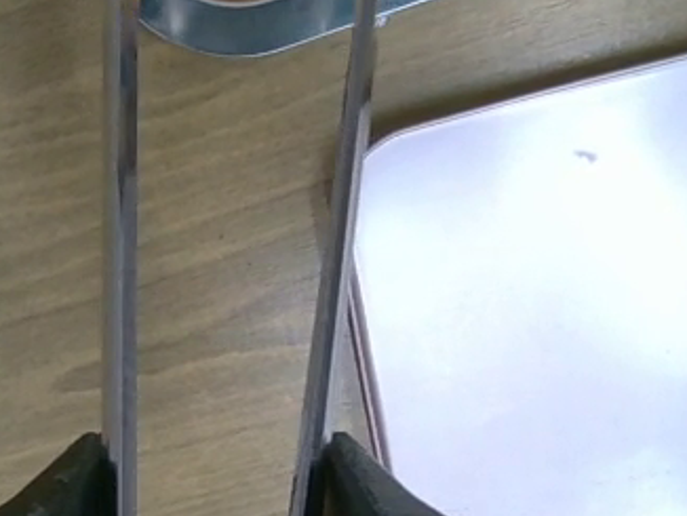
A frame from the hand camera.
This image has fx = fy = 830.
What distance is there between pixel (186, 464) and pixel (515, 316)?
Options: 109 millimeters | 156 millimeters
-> 109 millimeters
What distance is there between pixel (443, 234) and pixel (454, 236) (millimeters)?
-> 3 millimeters
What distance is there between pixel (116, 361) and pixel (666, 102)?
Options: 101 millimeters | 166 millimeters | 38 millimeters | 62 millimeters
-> 166 millimeters
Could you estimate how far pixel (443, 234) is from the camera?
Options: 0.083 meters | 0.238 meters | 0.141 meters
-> 0.238 meters
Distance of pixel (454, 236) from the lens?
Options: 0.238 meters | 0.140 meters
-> 0.238 meters
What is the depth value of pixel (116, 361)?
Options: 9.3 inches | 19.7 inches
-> 9.3 inches
